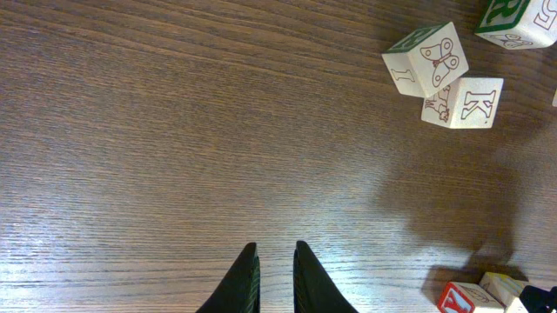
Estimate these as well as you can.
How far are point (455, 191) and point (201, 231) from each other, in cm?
19.9 centimetres

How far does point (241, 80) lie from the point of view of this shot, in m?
0.171 metres

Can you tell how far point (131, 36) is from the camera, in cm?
15.4 centimetres

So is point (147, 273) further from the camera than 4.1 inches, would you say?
yep

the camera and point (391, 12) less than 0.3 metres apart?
yep

